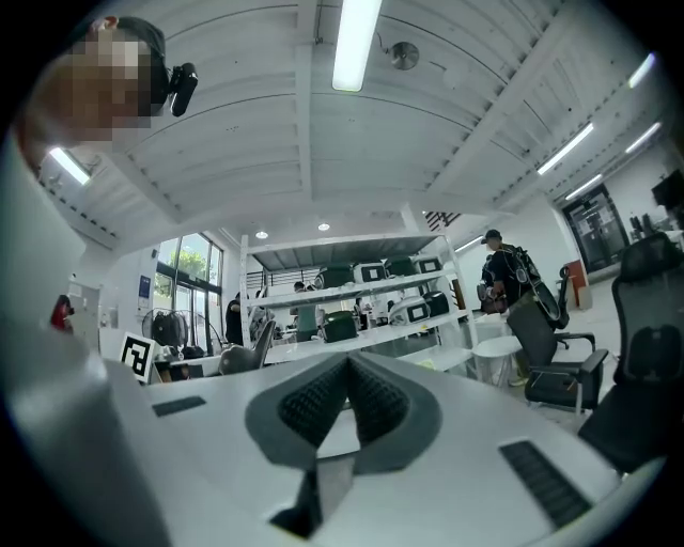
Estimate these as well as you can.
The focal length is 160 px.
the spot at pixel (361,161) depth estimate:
1.75 meters.
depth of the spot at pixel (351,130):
1.34 meters.
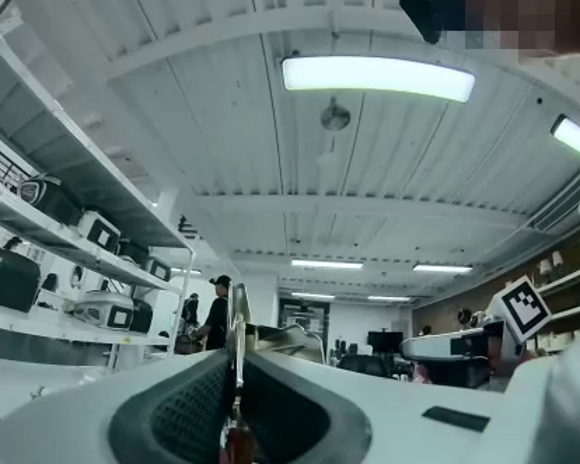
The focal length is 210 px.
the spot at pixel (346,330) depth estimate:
6.20 meters.
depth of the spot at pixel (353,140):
2.02 meters.
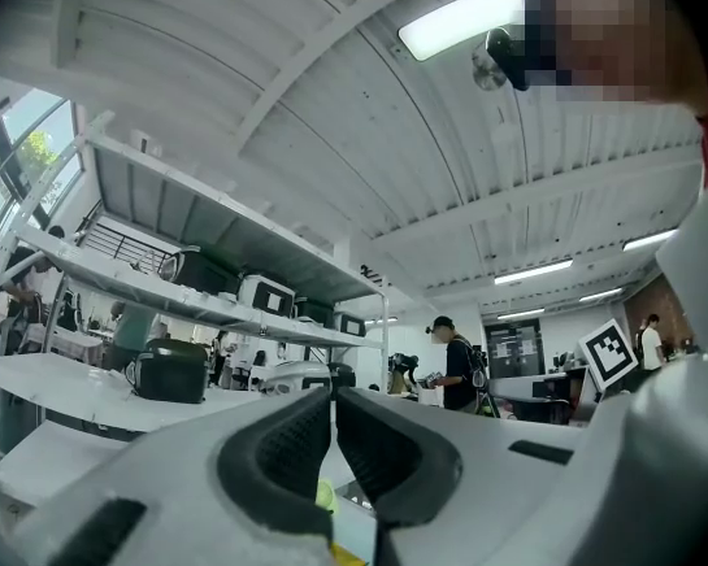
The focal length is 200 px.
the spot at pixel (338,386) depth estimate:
1.24 meters.
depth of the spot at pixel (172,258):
0.58 meters.
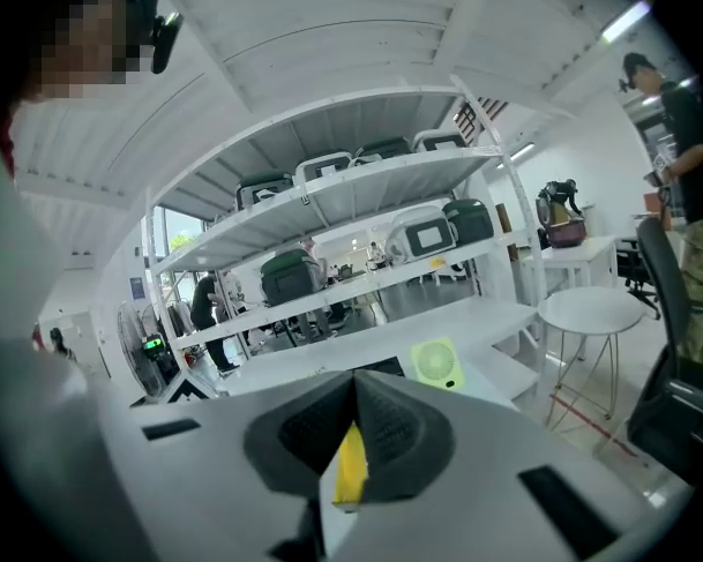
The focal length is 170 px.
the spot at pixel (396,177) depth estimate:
0.72 meters.
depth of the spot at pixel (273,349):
2.68 meters.
